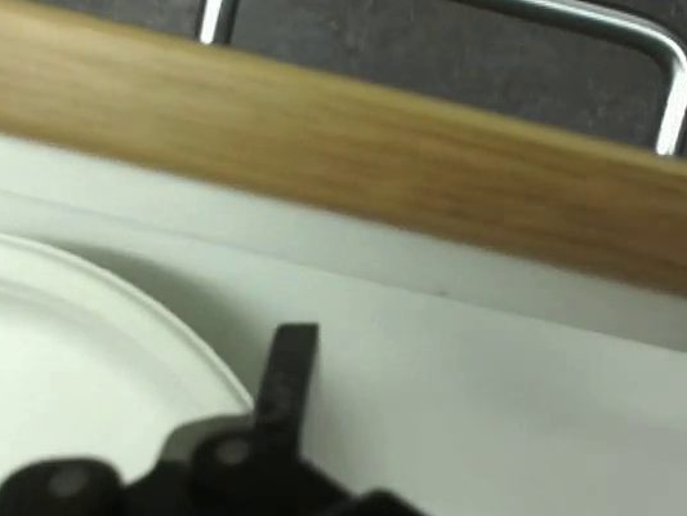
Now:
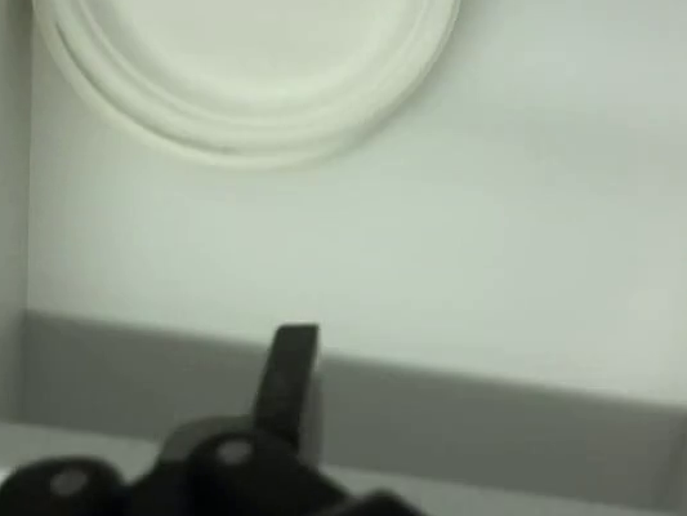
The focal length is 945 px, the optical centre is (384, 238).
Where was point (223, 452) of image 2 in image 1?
on the gripper
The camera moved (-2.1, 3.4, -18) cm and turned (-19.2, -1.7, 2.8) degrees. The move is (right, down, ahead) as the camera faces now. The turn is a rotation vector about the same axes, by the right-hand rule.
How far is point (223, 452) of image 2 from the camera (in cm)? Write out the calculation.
Match in image 1: it moves with the camera, so can't triangulate
Depth ≈ 11.4 cm
